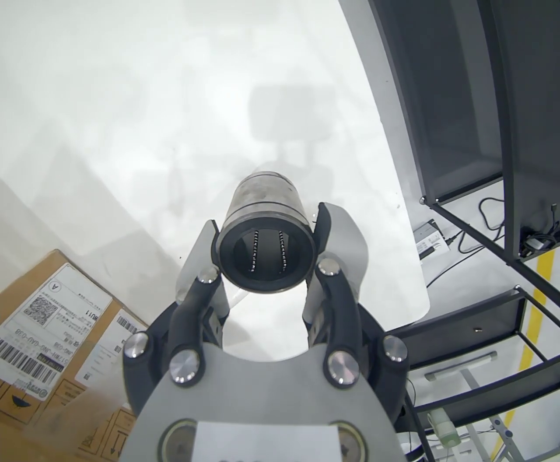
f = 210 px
What distance separates the spot at pixel [68, 145] from the camera? In cm, please. Answer: The z-distance from the camera to the spot at pixel [68, 145] is 18.4 cm.
Which of the spot at pixel [488, 293] and the metal cylinder bearing at pixel [264, 218] is at the greater distance from the camera? Answer: Measured from the camera, the farther of the spot at pixel [488, 293] and the metal cylinder bearing at pixel [264, 218] is the spot at pixel [488, 293].
Depth to the spot at pixel [429, 330], please. In cm, please. Answer: The spot at pixel [429, 330] has a depth from the camera of 116.2 cm.
How far off is the spot at pixel [128, 65] from whoever took this picture? In cm, please. Answer: Measured from the camera, the spot at pixel [128, 65] is 15.5 cm away.
The spot at pixel [94, 65] — depth? In cm, please. Answer: The spot at pixel [94, 65] appears at a camera distance of 15.4 cm.
The spot at pixel [427, 80] — depth? In cm, please. Answer: In this image, the depth of the spot at pixel [427, 80] is roughly 61.1 cm.
In this photo, does the spot at pixel [392, 91] lie less than 30 cm from the point the shot was taken from? Answer yes or no. Answer: no
How far does the spot at pixel [392, 91] sit from the metal cylinder bearing at pixel [264, 218]? In cm, please. Answer: The Euclidean distance from the metal cylinder bearing at pixel [264, 218] to the spot at pixel [392, 91] measures 85.5 cm.
